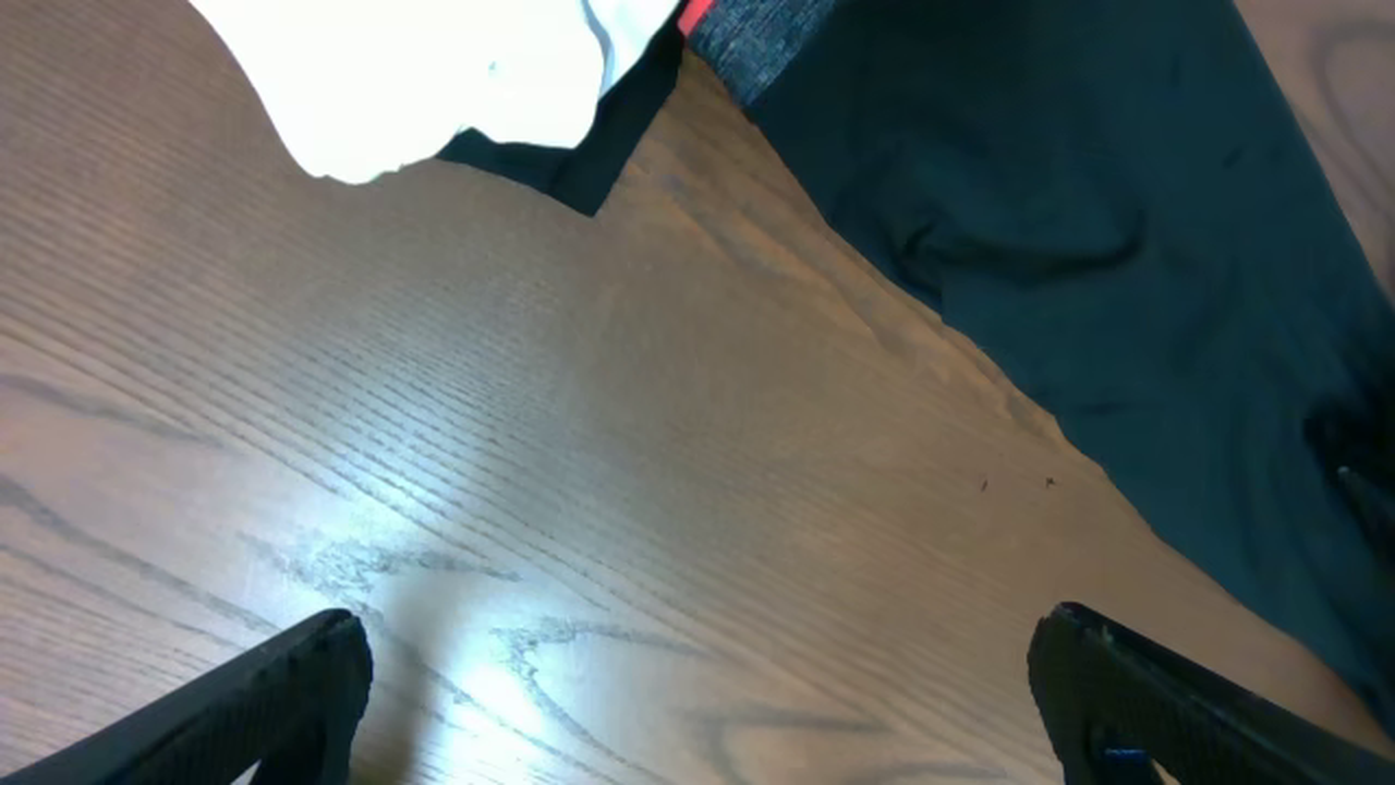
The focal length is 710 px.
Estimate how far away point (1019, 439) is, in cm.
37.4
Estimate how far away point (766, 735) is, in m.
0.383
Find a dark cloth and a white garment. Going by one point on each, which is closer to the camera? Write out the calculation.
Dark cloth: at (1042, 149), depth ≈ 34.0 cm
White garment: at (380, 75), depth ≈ 24.9 cm
Comparison: 24.9 < 34.0
Answer: white garment
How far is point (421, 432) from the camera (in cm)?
32.4
